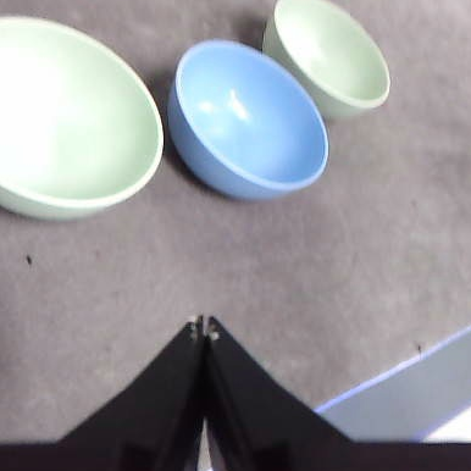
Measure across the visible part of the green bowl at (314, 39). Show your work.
True span ≈ 13.6 cm
Edge pixels: (277, 0), (375, 107)
Span in the image = √((375 - 277)² + (107 - 0)²) = 145 px
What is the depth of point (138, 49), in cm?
47.5
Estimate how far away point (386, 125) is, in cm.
61.8
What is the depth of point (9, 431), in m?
0.286
